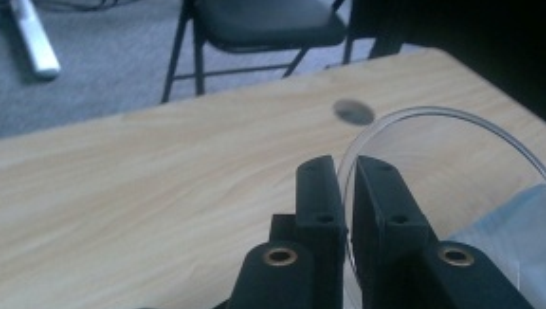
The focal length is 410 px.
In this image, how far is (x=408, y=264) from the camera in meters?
0.076

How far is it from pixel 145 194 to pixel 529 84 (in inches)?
51.42

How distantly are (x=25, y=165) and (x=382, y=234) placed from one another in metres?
0.351

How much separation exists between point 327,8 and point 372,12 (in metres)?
0.441

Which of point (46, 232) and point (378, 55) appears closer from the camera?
point (46, 232)

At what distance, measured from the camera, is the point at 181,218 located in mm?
332

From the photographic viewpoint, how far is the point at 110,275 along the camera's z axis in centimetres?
28.9

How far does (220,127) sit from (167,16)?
1.614 meters

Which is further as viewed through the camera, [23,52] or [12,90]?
[23,52]

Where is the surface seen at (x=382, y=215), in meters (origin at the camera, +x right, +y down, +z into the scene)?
(0.022, 0.012, 0.080)

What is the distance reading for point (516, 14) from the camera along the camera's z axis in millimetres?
1233

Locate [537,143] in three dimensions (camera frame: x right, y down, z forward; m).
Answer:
(0.329, -0.015, 0.487)

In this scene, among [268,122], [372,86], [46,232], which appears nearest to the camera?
[46,232]

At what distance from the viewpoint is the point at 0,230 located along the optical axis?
0.995 ft

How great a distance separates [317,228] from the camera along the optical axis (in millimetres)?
79

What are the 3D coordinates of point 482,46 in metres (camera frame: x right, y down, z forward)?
(0.712, -0.367, 1.362)

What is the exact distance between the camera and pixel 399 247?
0.076m

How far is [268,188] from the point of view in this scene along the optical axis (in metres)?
0.369

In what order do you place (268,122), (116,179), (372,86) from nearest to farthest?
(116,179) → (268,122) → (372,86)

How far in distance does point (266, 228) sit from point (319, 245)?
0.852ft

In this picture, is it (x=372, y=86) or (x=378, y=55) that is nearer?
(x=372, y=86)

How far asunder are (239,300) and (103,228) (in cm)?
28.4

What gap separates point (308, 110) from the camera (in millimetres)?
462
